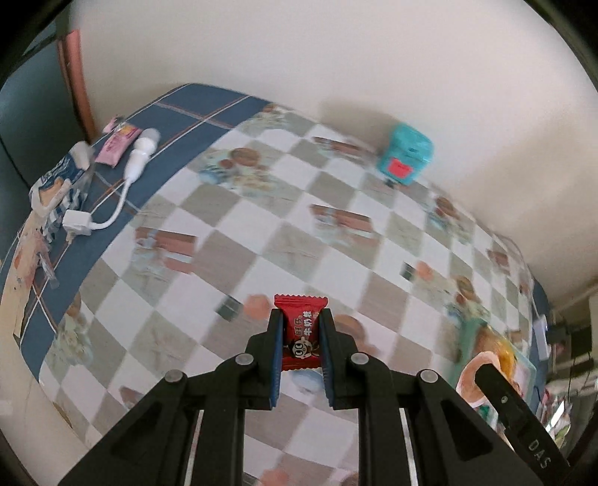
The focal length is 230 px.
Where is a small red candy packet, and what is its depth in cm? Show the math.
Position in the image: (299, 309)
Endpoints: (298, 369), (301, 295)
Size in pixels = √((301 - 298)² + (369 - 295)²) = 74 px
True size ≈ 3.7 cm
Distance from the camera = focal length · true size / size in pixels = 230 · 3.7 / 74 = 11.5 cm
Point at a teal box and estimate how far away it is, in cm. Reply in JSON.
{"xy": [410, 150], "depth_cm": 31.7}
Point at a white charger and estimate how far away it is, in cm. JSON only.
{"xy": [146, 149], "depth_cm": 28.0}
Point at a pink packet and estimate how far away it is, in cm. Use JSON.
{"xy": [123, 135], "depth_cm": 27.9}
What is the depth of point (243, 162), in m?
0.331
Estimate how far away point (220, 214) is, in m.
0.284
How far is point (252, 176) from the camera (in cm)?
32.2
